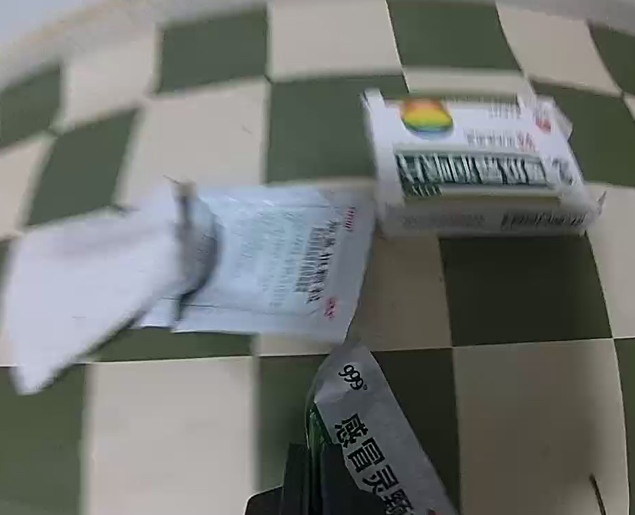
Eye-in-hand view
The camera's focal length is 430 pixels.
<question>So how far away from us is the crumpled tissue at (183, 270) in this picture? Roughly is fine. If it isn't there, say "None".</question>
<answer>Roughly 8 inches from the viewpoint.</answer>
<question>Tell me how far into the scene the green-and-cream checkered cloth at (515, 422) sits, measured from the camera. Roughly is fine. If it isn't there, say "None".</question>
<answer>The depth is 6 inches.</answer>
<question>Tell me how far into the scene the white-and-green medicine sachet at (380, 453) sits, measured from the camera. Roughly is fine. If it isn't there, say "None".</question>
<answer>About 5 inches from the camera.</answer>
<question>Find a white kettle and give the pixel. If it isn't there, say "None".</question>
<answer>None</answer>
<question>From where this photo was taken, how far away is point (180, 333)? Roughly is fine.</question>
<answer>7 inches from the camera.</answer>
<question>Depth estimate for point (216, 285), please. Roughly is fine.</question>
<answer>I'd estimate 8 inches.</answer>
